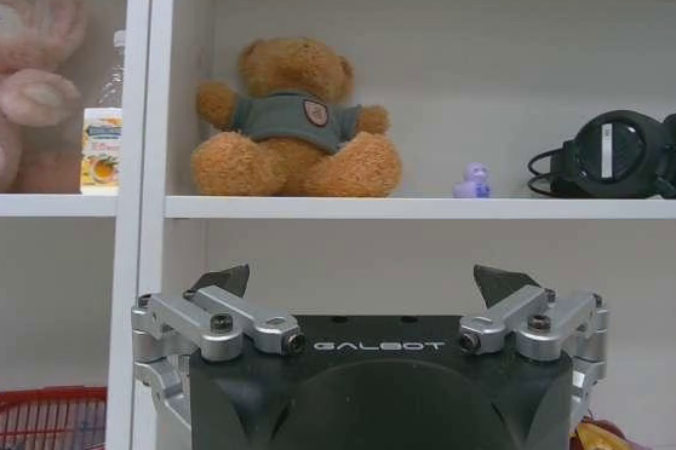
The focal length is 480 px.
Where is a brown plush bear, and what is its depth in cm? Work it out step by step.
Location: (279, 144)
Edges: (200, 116), (387, 117)
Apparent size = sqrt((387 - 200)**2 + (117 - 116)**2) = 187 px
Physical size ~ 21.6 cm
Distance from the camera = focal length * physical size / apparent size = 480 * 21.6 / 187 = 55.4 cm
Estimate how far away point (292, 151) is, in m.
0.513
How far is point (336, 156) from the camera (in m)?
0.478
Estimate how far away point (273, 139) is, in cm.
51.3
